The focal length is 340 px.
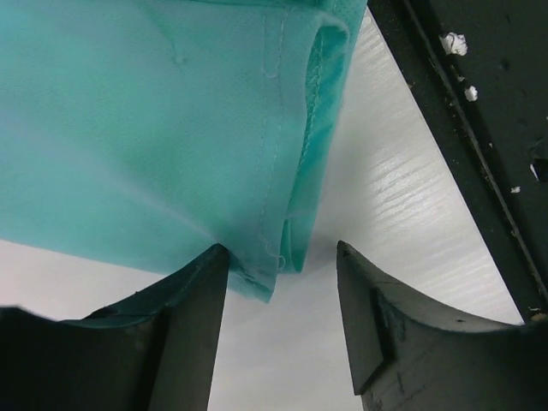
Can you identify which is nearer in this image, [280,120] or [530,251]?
[280,120]

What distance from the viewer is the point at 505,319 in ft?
0.528

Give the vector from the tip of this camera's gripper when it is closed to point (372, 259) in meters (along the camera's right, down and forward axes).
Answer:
(0.042, 0.006, 0.005)

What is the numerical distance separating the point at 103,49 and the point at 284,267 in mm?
112

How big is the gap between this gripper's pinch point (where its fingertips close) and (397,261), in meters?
0.054

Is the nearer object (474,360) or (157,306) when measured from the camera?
(474,360)

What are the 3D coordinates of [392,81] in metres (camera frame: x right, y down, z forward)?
(0.041, -0.045, 0.121)

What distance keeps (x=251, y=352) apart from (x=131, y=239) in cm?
9.1

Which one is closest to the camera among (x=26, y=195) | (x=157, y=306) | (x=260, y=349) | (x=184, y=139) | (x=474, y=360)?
(x=474, y=360)

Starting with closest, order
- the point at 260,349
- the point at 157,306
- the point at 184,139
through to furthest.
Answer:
1. the point at 157,306
2. the point at 184,139
3. the point at 260,349

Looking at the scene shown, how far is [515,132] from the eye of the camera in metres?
0.122

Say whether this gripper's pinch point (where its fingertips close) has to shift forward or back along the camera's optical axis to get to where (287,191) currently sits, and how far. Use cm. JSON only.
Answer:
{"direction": "back", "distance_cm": 2.1}

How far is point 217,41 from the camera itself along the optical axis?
11.2cm

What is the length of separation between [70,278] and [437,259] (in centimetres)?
18.6

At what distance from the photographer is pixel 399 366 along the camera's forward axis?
6.2cm

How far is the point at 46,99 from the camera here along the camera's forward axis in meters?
0.130

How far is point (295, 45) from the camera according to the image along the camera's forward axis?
0.338 ft

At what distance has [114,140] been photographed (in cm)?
13.3

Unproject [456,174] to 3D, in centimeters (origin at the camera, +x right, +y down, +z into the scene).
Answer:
(7.1, -1.3, 13.3)

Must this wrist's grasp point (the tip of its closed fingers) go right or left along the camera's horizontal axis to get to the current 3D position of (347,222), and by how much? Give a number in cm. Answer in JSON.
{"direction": "right", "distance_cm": 2.9}

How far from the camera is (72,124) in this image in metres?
0.133

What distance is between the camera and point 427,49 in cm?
11.5

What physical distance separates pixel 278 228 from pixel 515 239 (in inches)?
4.07

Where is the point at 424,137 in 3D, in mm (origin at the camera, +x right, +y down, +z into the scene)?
(56, -26, 128)

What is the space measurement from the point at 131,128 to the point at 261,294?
0.090 m
